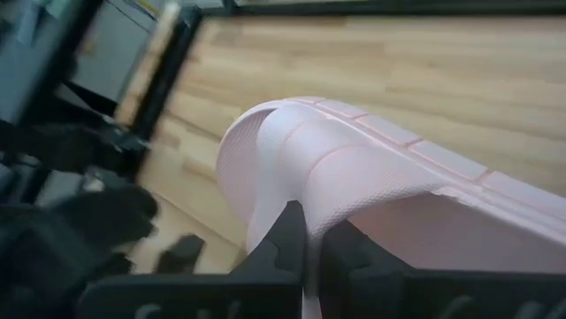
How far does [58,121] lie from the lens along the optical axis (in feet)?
2.522

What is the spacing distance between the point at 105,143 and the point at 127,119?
0.121 m

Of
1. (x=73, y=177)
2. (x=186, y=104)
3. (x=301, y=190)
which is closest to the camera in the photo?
(x=301, y=190)

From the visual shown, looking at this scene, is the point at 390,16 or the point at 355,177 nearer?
the point at 355,177

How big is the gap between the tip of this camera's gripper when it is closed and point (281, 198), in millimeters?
29

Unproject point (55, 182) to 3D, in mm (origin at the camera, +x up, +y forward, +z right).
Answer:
(-59, 797, -634)

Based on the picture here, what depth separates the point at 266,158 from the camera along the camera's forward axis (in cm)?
14.9

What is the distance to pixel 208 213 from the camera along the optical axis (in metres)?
0.479

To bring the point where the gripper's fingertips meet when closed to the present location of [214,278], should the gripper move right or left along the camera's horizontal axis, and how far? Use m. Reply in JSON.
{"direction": "left", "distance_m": 0.019}

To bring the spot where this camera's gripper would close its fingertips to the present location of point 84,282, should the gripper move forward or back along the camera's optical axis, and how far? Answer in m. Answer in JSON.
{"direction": "forward", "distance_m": 0.027}

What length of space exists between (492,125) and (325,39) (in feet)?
0.872

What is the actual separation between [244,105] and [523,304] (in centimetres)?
49.3

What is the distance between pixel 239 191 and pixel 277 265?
12.4cm

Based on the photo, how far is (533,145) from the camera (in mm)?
284

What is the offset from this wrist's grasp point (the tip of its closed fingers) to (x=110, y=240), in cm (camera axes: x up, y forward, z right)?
(-2.1, 3.3, -9.6)

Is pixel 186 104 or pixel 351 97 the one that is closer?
pixel 351 97

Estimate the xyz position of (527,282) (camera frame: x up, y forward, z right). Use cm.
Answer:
(-1.6, 3.7, 3.1)

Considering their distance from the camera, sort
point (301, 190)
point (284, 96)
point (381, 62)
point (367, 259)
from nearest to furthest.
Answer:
point (367, 259) < point (301, 190) < point (381, 62) < point (284, 96)

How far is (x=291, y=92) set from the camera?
0.461 metres

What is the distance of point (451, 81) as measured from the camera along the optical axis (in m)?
0.340

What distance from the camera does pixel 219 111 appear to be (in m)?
0.536

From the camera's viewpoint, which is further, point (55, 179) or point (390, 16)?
point (55, 179)

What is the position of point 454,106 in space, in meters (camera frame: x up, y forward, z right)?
(0.062, 0.331, 0.198)

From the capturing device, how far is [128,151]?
2.014 feet

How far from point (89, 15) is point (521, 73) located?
0.896 m

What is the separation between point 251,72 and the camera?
0.521m

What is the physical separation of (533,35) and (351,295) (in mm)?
394
